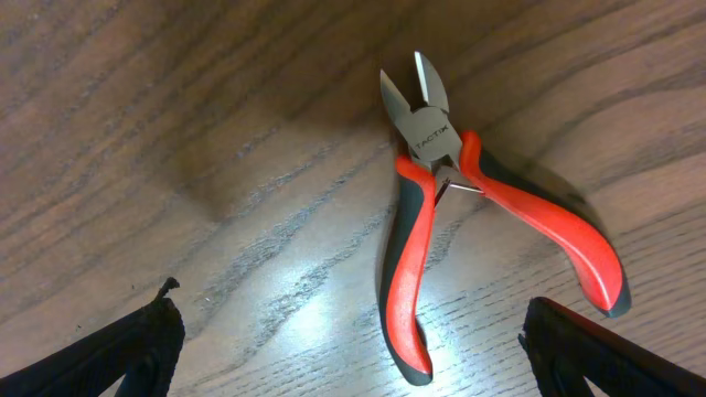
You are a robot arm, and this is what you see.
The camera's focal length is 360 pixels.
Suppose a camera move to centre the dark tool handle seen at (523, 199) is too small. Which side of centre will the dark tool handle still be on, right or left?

Right

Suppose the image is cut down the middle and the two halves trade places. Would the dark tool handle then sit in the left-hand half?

Yes

